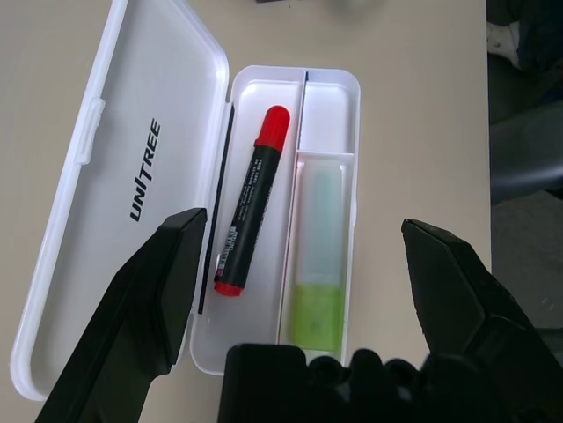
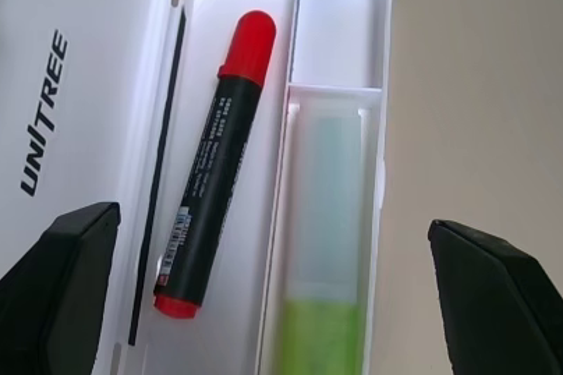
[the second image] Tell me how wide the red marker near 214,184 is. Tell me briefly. The real-world width of the red marker near 214,184 is close to 0.017m.
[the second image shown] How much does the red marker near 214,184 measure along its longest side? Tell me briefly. The span of the red marker near 214,184 along its longest direction is 0.125m.
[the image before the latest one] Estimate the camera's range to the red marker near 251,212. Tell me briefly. The red marker near 251,212 appears at a camera distance of 0.208m.
